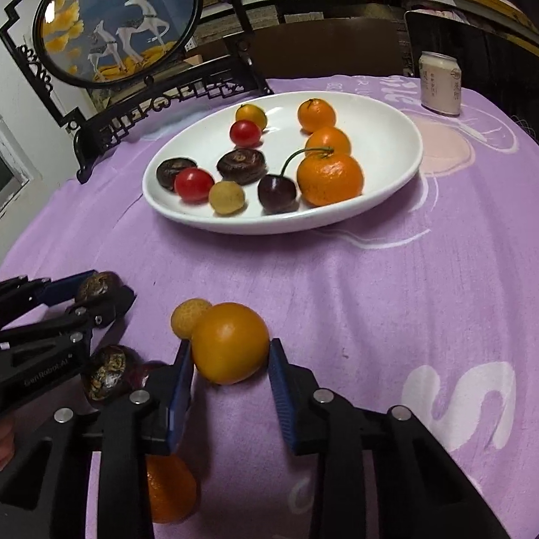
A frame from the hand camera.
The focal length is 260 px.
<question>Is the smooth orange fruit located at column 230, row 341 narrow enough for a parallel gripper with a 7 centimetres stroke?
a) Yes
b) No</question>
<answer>a</answer>
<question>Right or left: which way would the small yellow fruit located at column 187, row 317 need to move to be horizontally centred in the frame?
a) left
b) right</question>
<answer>b</answer>
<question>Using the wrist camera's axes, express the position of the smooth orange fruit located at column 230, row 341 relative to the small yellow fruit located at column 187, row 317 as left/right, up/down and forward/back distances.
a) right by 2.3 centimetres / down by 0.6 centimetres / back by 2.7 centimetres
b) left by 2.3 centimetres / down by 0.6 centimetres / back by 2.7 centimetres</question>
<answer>a</answer>
